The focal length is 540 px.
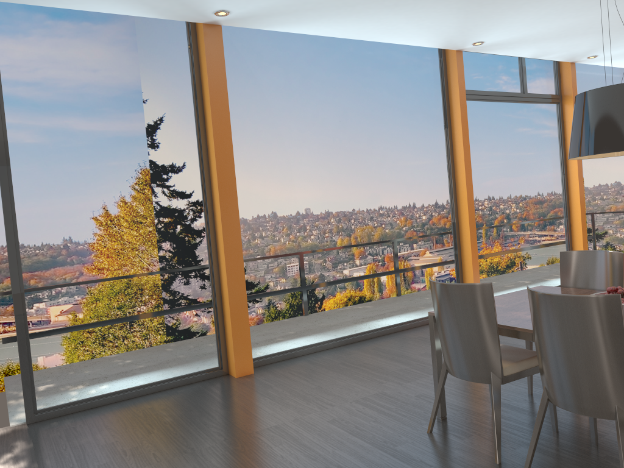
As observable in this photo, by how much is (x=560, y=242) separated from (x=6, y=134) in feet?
22.5

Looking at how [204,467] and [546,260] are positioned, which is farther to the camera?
[546,260]

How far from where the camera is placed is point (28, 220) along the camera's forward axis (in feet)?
13.7

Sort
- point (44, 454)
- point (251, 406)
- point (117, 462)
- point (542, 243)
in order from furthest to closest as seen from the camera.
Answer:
point (542, 243)
point (251, 406)
point (44, 454)
point (117, 462)

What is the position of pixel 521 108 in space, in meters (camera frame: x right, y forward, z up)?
(2.79, 7.21, 1.61)

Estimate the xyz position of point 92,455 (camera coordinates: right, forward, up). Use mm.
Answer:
(-1407, 3462, -1449)

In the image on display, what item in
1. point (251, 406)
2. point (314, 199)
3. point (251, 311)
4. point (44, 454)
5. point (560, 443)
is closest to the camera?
point (560, 443)

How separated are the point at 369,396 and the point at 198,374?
5.41 feet

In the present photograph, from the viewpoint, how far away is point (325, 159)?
5.59 meters

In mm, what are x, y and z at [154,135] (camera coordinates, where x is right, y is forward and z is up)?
(-1365, 4683, 812)

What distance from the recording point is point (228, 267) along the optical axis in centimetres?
481

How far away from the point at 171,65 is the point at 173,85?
0.17 metres

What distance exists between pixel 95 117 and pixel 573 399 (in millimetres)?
3945

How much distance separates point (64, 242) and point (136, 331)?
941mm

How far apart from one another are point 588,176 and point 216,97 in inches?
232

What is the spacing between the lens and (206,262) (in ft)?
16.1

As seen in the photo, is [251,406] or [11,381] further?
[11,381]

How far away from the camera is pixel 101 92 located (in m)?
4.46

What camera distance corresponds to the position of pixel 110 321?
4478 mm

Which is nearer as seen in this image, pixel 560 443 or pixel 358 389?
pixel 560 443

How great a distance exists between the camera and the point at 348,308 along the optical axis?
5715 millimetres

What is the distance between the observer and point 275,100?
5.30 meters

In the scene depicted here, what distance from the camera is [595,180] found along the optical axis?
8.07 meters
